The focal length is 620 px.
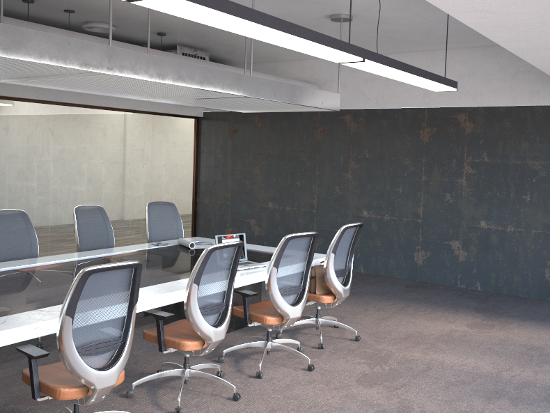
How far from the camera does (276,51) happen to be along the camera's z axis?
9.36 meters

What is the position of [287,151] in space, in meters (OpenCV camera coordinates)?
(0.20, -0.92, 10.35)

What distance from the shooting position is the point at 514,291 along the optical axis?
8.38 metres

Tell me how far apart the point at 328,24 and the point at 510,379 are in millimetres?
4376

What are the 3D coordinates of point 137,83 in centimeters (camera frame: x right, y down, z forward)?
(-112, -100, 499)

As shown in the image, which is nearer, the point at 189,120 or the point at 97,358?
the point at 97,358

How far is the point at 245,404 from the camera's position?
4.42m

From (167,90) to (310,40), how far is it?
2.11 meters

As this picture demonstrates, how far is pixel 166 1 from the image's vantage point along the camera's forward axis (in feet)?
9.09

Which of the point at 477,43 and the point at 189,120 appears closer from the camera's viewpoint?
the point at 477,43

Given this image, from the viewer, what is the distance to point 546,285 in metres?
8.15

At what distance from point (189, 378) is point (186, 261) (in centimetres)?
126

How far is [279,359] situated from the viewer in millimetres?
5425

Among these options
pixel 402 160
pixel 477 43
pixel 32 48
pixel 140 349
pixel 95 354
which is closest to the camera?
pixel 95 354

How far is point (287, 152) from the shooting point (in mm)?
10356

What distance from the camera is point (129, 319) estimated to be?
3.61 meters

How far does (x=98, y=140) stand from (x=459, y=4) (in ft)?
24.7

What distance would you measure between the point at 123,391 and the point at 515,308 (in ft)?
16.6

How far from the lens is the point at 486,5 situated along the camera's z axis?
3.03m

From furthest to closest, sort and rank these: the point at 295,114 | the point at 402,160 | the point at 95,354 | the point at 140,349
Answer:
1. the point at 295,114
2. the point at 402,160
3. the point at 140,349
4. the point at 95,354

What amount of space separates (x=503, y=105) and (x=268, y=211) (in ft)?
13.8

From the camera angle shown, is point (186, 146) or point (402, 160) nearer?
point (402, 160)

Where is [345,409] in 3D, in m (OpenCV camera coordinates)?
(0.50, 1.43, 4.39)
